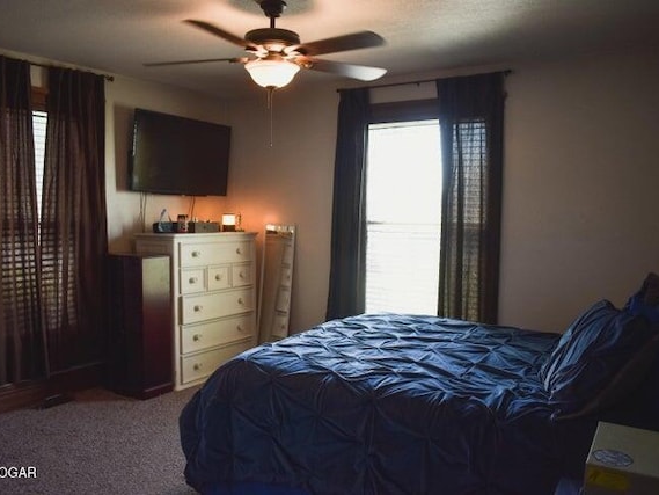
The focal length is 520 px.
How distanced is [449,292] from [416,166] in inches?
40.2

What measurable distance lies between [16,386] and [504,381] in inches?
126

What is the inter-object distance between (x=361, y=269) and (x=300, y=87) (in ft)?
5.49

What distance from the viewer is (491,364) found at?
2350mm

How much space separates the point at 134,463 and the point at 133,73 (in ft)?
9.48

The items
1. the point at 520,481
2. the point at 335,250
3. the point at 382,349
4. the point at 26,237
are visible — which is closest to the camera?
the point at 520,481

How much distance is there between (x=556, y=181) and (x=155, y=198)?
3.17 m

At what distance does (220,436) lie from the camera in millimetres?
2268

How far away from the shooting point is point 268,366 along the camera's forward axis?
228 centimetres

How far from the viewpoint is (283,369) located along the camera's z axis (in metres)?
2.25

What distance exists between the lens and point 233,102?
4970 millimetres

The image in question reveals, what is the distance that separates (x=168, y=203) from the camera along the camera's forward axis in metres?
4.55

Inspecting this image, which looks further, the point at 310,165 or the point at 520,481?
the point at 310,165

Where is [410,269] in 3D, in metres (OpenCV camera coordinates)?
(0.65, 0.18, 4.14)

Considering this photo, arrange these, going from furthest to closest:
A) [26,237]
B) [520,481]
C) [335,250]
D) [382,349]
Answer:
1. [335,250]
2. [26,237]
3. [382,349]
4. [520,481]

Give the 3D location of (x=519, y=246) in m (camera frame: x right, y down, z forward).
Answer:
(1.34, -0.01, 3.69)

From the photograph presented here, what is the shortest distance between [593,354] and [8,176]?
3.53 metres

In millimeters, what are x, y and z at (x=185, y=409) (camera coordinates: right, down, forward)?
(-675, 761, 2416)

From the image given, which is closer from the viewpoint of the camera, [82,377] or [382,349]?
[382,349]

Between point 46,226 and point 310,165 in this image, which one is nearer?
point 46,226

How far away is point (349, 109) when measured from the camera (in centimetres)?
425

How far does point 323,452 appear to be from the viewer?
2027 millimetres

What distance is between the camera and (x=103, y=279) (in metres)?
3.99
